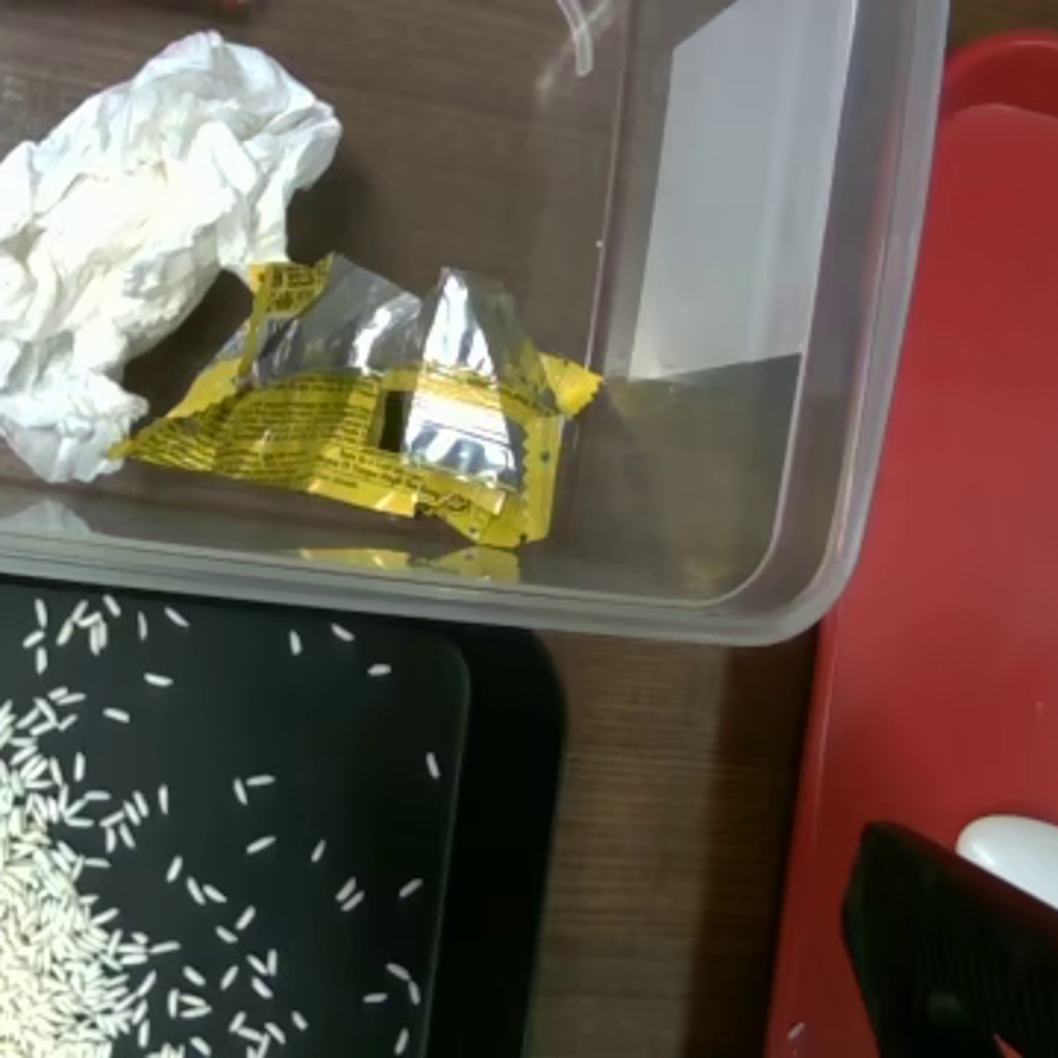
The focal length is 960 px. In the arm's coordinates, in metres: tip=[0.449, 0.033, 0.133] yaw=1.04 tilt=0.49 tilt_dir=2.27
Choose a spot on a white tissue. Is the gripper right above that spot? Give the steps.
White tissue: pixel (101, 218)
Going straight down, the gripper lands at: (287, 674)
Gap right in the image ≈ -0.041 m
Gap up in the image ≈ 0.095 m
Image right, in the arm's axes = (cos(yaw), sin(yaw)) = (cos(1.04), sin(1.04)) = (0.506, 0.862)
Image up, in the arm's axes = (-sin(yaw), cos(yaw)) = (-0.862, 0.506)
Move = gap right × image right + gap up × image up = -0.041 × (0.506, 0.862) + 0.095 × (-0.862, 0.506) = (-0.103, 0.013) m
New position = tip + move = (0.449, 0.033) + (-0.103, 0.013) = (0.346, 0.046) m
Distance to move = √((-0.103)² + 0.013²) = 0.104 m
Lined up (within 0.02 m)? 0.104 ≥ 0.02, so no
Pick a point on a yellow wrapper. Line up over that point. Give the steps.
Yellow wrapper: pixel (365, 412)
Going straight down, the gripper lands at: (287, 674)
Gap right in the image ≈ 0.012 m
Gap up in the image ≈ 0.058 m
Image right, in the arm's axes = (cos(yaw), sin(yaw)) = (cos(1.04), sin(1.04)) = (0.506, 0.862)
Image up, in the arm's axes = (-sin(yaw), cos(yaw)) = (-0.862, 0.506)
Move = gap right × image right + gap up × image up = 0.012 × (0.506, 0.862) + 0.058 × (-0.862, 0.506) = (-0.044, 0.040) m
New position = tip + move = (0.449, 0.033) + (-0.044, 0.040) = (0.405, 0.073) m
Distance to move = √((-0.044)² + 0.040²) = 0.059 m
Already lined up (within 0.02 m)? 0.059 ≥ 0.02, so no
